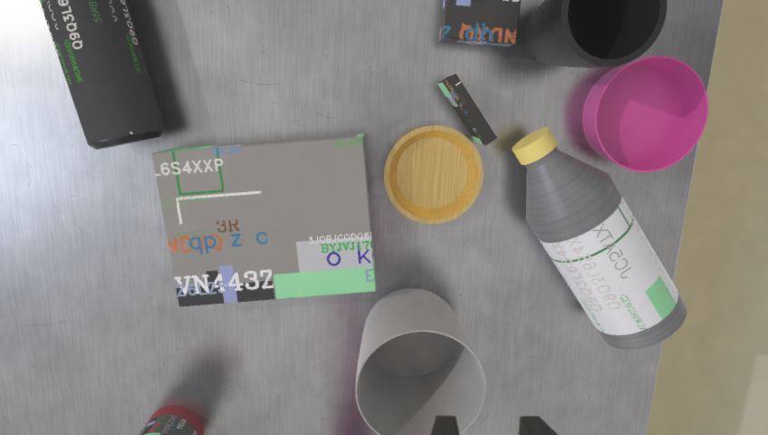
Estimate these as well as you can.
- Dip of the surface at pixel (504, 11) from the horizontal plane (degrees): 0 degrees
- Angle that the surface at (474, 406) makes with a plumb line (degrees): 1 degree
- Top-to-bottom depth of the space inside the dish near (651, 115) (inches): 1.0in
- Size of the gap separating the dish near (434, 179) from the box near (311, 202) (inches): 0.5in
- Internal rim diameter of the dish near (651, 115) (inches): 3.2in
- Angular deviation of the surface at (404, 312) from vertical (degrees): 3 degrees
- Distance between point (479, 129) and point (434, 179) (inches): 2.5in
